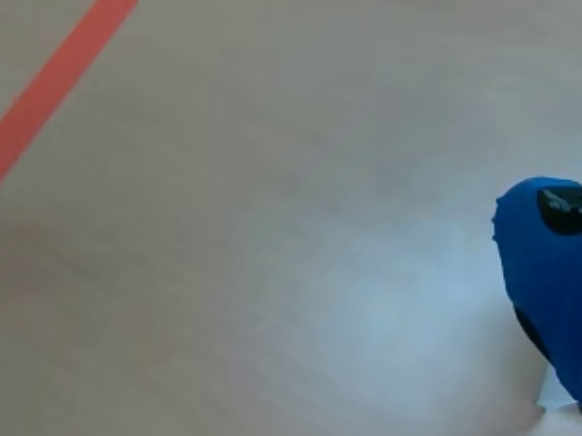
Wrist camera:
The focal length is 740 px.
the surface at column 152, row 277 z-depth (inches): 13
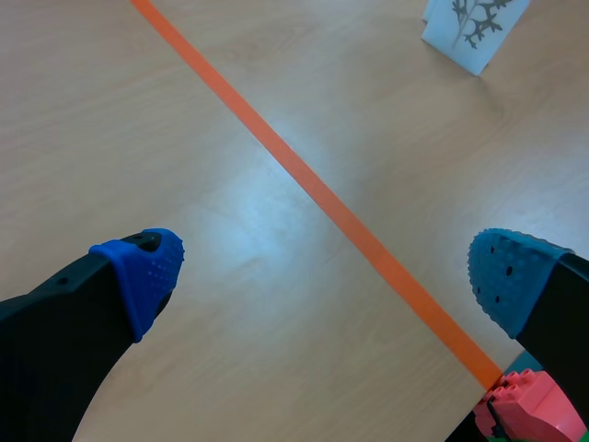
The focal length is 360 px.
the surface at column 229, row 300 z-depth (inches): 11
